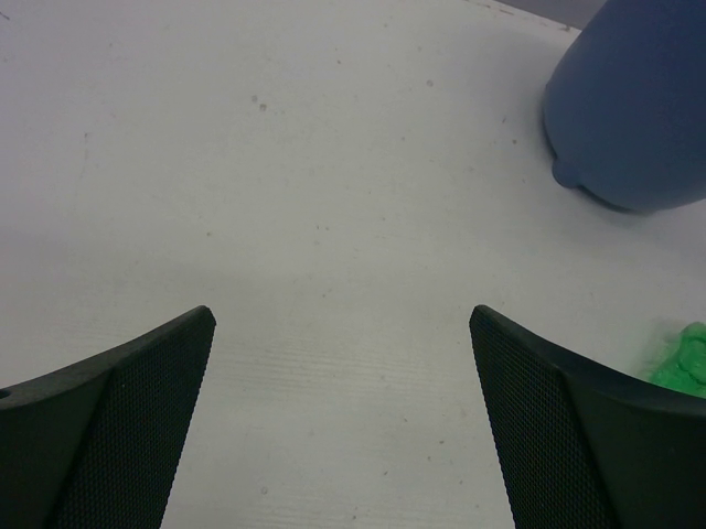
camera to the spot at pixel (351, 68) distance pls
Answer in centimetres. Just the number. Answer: 42.8
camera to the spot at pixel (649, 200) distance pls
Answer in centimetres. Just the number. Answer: 41.6
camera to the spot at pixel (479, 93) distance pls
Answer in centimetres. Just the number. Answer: 46.5
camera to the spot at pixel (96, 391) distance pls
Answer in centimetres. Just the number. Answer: 8.5
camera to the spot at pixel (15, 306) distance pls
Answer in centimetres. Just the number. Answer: 28.3
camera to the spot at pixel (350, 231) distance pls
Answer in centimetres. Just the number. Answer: 36.7
